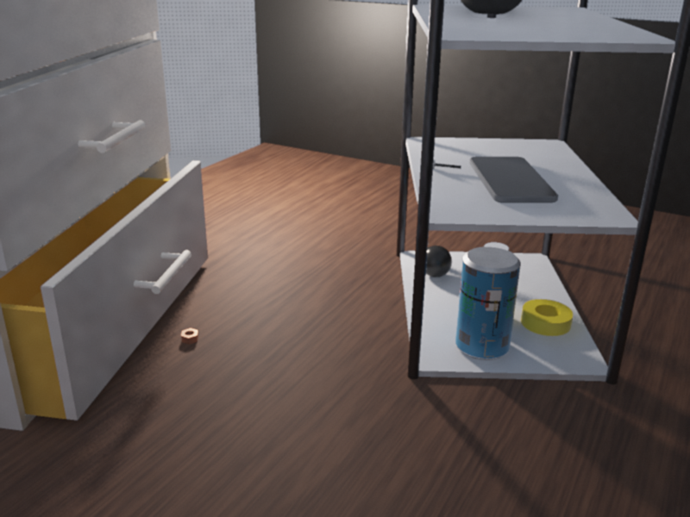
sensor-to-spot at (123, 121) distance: 859 millimetres
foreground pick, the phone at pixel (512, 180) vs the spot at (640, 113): the phone at pixel (512, 180)
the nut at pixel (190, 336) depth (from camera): 870 millimetres
